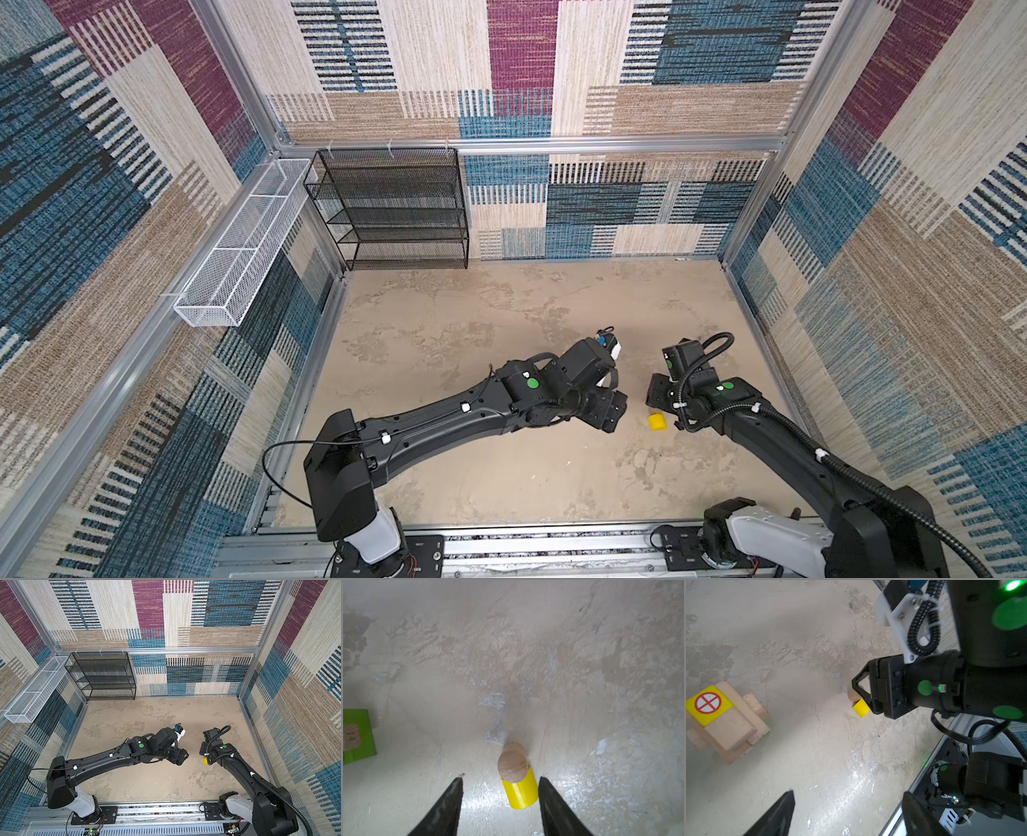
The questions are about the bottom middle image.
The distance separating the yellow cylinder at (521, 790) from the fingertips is 6.5 centimeters.
